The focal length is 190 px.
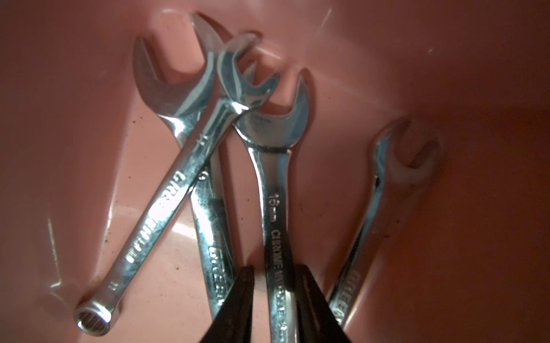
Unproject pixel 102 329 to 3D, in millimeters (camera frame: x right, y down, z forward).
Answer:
(-84, 75, 96)

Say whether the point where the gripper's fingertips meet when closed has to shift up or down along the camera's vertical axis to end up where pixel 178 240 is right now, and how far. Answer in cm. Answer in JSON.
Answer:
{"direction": "up", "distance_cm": 1.9}

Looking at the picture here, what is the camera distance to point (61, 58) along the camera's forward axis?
7.2 centimetres

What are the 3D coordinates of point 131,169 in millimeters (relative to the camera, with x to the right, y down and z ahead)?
(-60, 1, 83)

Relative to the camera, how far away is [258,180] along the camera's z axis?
8.1 centimetres

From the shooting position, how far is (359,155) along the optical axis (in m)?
0.087

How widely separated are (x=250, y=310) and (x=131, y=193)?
0.231 feet

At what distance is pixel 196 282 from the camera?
0.311ft

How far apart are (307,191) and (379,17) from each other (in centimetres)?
7.1

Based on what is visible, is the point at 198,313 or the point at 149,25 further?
the point at 198,313

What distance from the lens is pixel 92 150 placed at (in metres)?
0.080

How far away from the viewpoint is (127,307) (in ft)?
0.322

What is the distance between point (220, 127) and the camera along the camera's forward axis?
2.89 inches

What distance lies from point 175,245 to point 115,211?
0.030m

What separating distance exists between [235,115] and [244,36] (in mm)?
29

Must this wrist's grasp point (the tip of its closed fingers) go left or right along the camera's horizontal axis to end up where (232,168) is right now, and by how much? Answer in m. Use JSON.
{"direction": "left", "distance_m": 0.017}

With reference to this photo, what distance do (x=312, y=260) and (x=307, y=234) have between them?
0.043ft

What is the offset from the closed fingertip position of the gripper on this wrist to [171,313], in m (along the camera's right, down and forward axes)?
(-0.052, 0.020, 0.004)

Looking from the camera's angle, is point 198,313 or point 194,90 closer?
point 194,90

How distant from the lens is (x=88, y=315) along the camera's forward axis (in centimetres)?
9.2

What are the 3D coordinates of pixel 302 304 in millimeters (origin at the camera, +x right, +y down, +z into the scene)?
(13, 52, 79)

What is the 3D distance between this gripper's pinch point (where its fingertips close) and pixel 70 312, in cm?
10.1

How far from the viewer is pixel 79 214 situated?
8.5 cm
